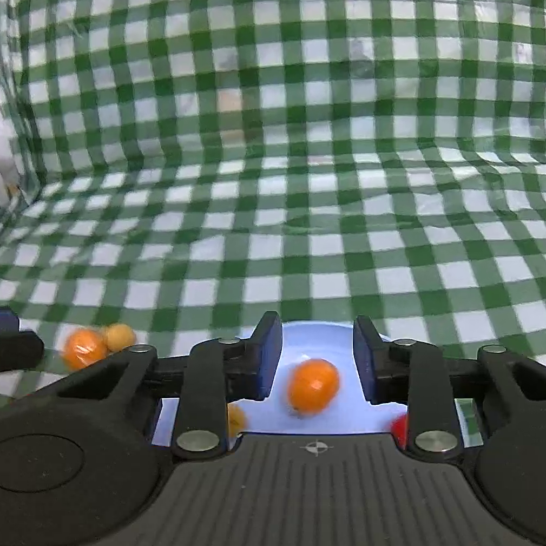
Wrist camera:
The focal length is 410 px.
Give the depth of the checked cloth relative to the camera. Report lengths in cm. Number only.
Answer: 52.0
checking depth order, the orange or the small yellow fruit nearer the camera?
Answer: orange
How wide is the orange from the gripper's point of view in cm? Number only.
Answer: 3.6
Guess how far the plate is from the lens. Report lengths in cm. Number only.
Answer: 30.5
